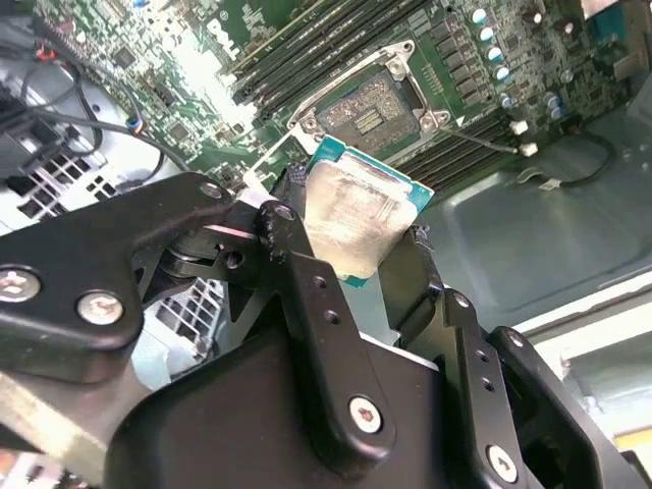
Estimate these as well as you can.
How much extra depth does the point at 53,87 have over the point at 310,267? (in m) Return JSON. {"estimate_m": 0.195}
How much extra depth does the point at 328,233 have over the point at 290,391? (in m) Return JSON. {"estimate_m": 0.083}
How much extra depth does the point at 267,182 have over the point at 413,466? (in m) Return JSON. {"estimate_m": 0.259}
The point at 175,133 — depth? (in m) Return JSON. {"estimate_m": 0.302}
what is distance between the point at 53,87 and the point at 310,267
(in m) Return JSON. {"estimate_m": 0.296}
